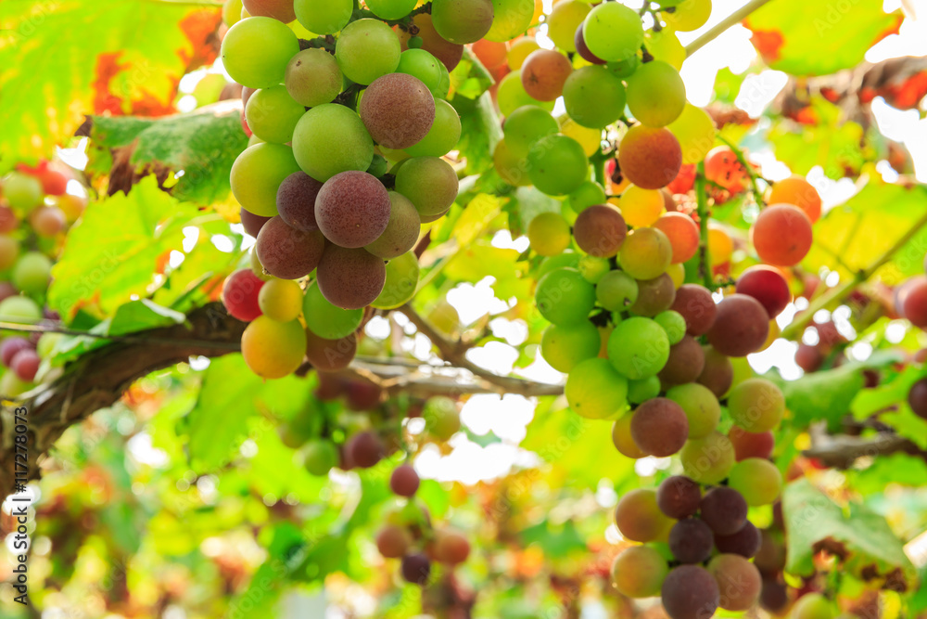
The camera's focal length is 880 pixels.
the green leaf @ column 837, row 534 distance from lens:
33 cm
